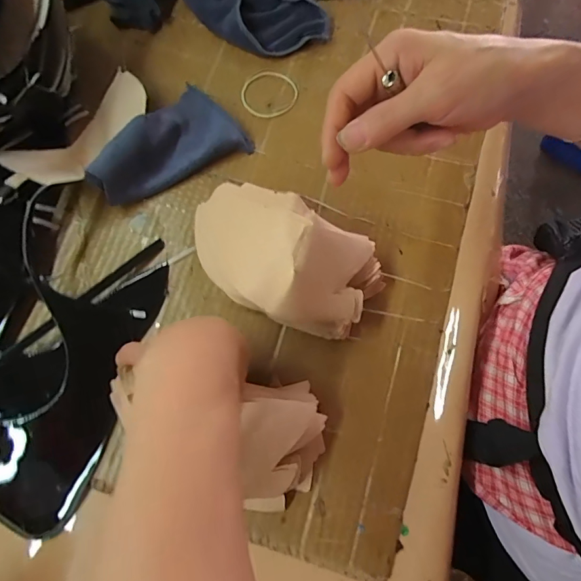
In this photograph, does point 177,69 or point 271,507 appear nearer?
point 271,507

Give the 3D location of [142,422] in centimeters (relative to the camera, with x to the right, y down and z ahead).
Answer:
(-6.5, 5.8, 17.9)

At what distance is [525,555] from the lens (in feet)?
1.02

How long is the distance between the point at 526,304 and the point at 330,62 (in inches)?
12.17

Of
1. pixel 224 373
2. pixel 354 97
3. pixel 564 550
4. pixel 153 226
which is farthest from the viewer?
pixel 153 226

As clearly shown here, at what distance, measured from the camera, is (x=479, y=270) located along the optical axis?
14.17 inches

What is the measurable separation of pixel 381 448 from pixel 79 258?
0.32m

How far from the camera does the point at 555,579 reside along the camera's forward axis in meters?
0.30

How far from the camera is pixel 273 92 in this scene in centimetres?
41.6

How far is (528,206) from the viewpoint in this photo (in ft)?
3.94

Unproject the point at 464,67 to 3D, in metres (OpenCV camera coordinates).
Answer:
(0.093, -0.120, 0.212)

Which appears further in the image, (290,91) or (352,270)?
(290,91)

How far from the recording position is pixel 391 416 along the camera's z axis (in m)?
0.33

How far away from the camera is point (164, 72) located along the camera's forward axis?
420 millimetres

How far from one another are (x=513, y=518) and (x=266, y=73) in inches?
18.25

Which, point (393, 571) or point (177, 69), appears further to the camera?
point (177, 69)

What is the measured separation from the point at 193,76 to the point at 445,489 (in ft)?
1.48

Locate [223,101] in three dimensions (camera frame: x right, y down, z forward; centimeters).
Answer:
(-6.9, -19.5, 41.4)

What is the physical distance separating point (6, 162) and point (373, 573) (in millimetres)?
457

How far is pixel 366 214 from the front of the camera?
1.235ft

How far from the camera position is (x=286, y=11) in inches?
16.91

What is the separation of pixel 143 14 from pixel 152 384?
431 mm

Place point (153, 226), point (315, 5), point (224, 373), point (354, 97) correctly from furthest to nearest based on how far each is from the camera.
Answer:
point (315, 5) → point (153, 226) → point (354, 97) → point (224, 373)
